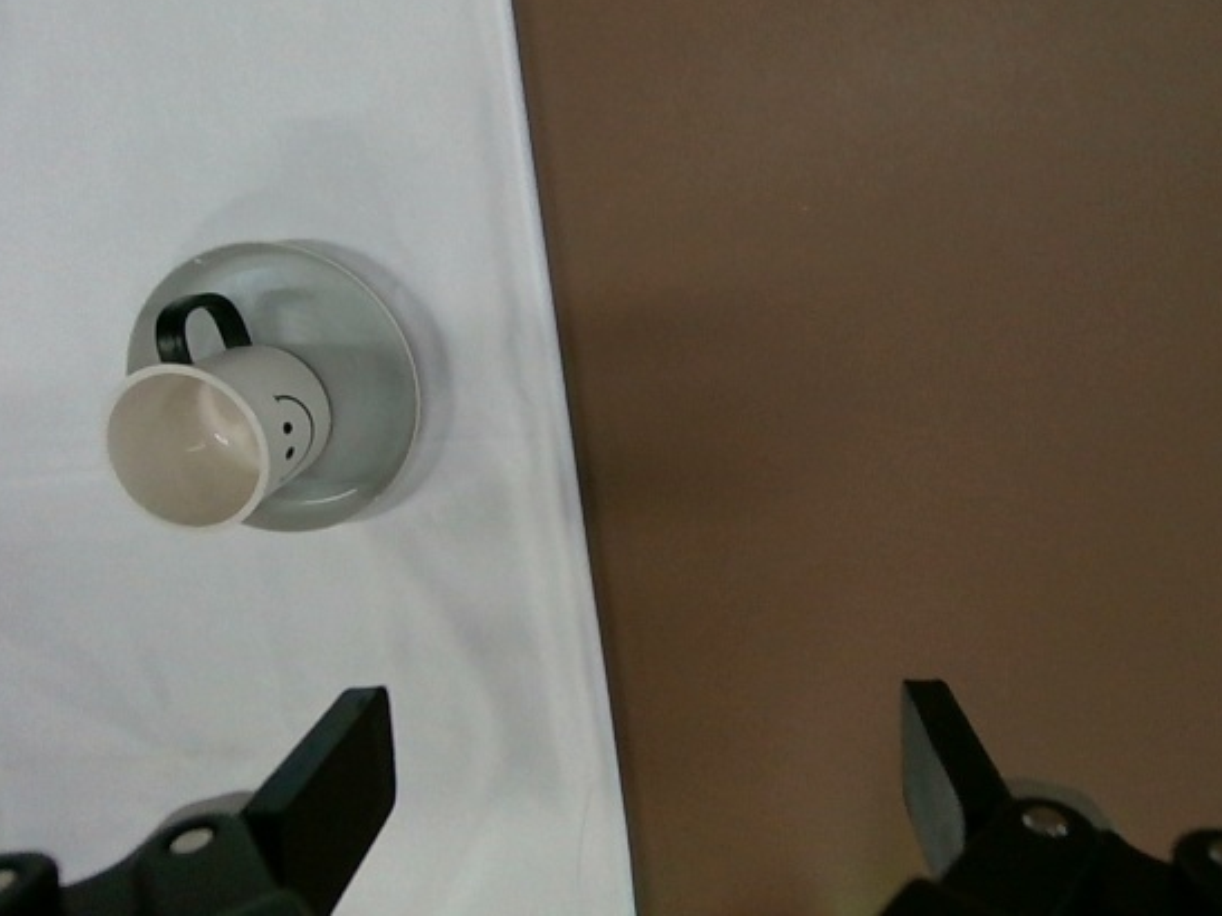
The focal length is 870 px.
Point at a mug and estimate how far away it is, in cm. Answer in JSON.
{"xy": [211, 434], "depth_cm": 54.8}
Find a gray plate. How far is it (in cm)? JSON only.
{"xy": [304, 307], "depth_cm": 52.9}
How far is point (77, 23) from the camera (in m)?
0.504
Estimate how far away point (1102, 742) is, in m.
0.567
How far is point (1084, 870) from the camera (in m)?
0.096
